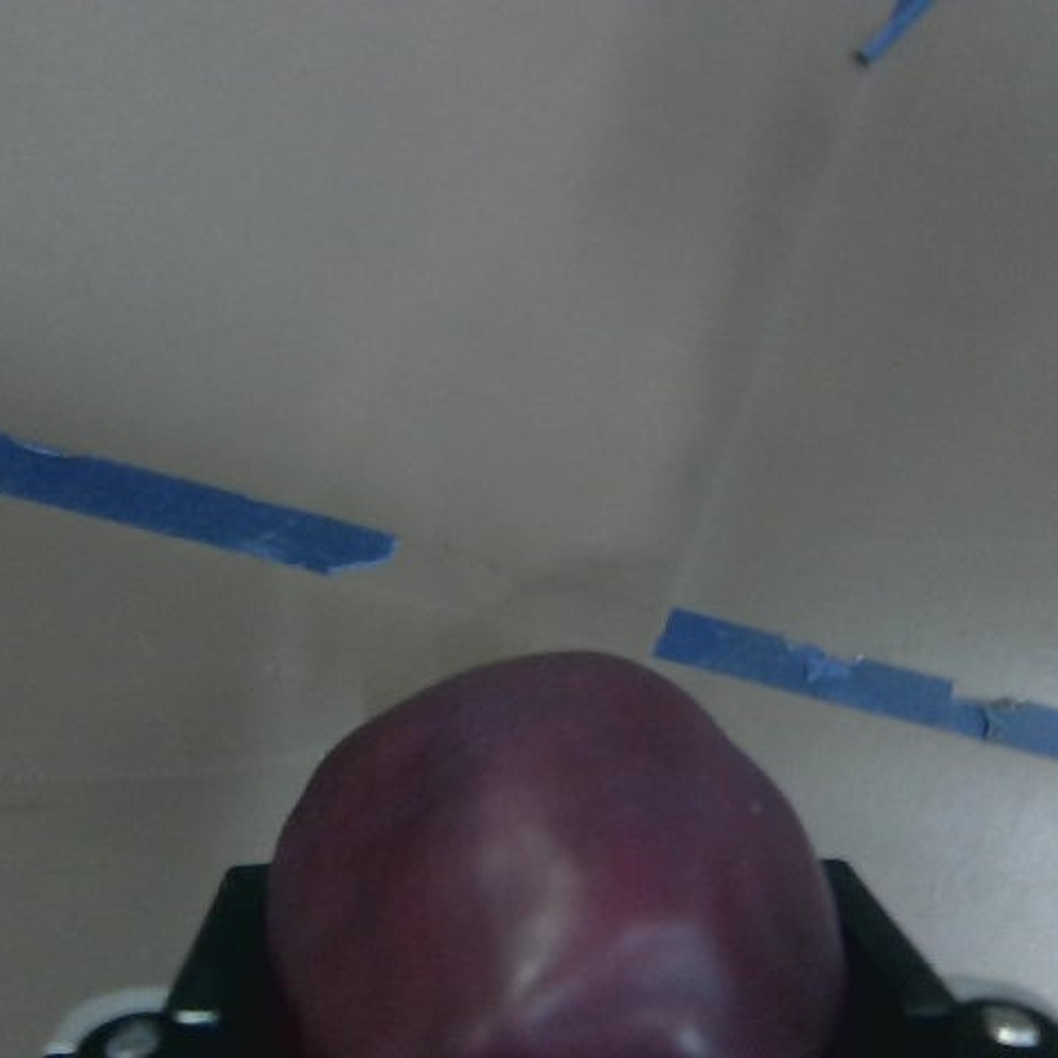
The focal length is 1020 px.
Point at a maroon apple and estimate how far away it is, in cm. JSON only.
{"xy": [538, 865], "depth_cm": 12.4}
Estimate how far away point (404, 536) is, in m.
0.174
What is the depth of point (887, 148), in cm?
16.5
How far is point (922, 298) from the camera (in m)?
0.172
